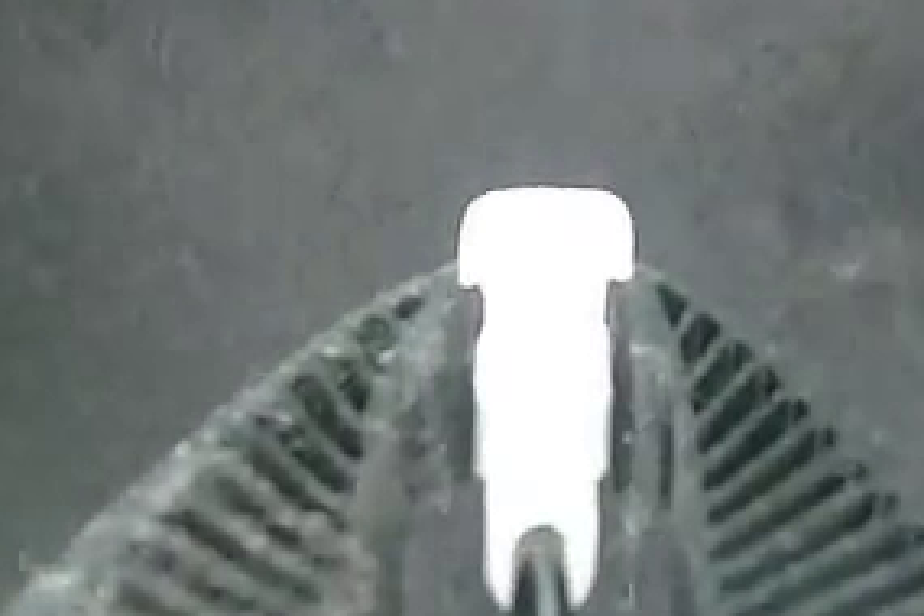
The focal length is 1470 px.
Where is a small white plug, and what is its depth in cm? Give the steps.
Location: (546, 248)
Edges: (546, 189), (546, 526)
Span in the image = 526 − 189 = 337 px
Real span ≈ 2.9 cm
Distance from the camera = focal length × real span / span in the image = 1470 × 2.9 / 337 = 12.6 cm
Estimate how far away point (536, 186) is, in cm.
20.5
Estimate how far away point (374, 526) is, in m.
0.097
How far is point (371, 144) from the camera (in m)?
0.204
